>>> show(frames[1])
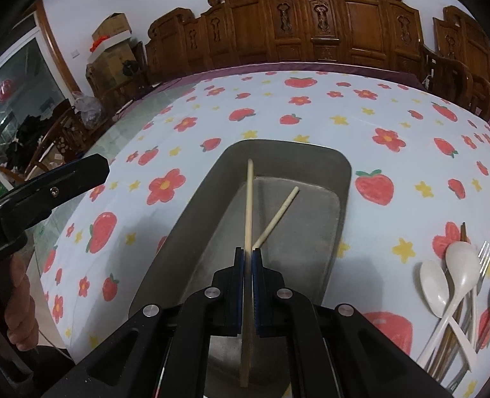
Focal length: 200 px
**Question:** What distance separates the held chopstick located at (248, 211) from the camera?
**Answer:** approx. 15.6 centimeters

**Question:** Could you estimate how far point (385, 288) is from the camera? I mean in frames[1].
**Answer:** approx. 12.2 centimeters

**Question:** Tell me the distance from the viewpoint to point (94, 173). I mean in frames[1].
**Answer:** approx. 9.0 centimeters

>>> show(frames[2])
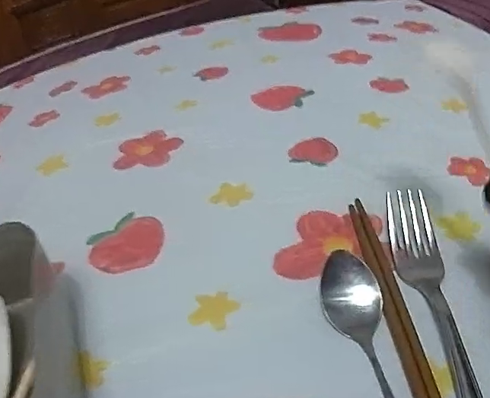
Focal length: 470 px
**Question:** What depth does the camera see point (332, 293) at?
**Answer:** approx. 21.1 centimeters

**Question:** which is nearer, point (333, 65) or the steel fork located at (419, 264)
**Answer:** the steel fork located at (419, 264)

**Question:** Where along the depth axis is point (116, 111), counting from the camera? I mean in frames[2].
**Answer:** approx. 43.4 centimeters

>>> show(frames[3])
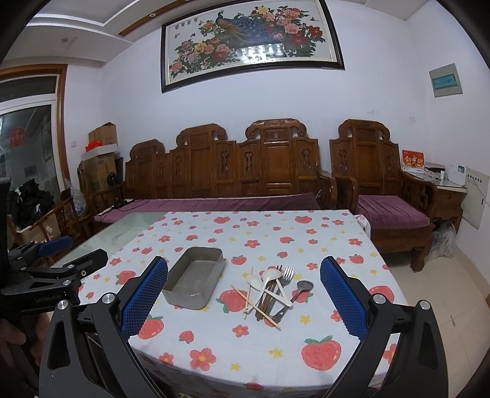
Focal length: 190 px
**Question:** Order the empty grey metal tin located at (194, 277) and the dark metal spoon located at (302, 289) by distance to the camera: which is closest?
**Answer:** the dark metal spoon

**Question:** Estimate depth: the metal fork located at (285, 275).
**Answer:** approx. 49.5 centimeters

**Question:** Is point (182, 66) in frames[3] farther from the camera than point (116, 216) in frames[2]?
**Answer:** yep

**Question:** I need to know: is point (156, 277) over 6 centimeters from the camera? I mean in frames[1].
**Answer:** yep

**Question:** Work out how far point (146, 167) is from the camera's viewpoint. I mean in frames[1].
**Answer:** approx. 32.7 centimeters

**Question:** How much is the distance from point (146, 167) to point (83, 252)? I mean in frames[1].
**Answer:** approx. 19.2 centimeters

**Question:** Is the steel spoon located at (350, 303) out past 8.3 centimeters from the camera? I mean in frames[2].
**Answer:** yep

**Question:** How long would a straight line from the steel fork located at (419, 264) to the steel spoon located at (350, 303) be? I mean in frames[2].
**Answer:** approx. 5.3 centimeters

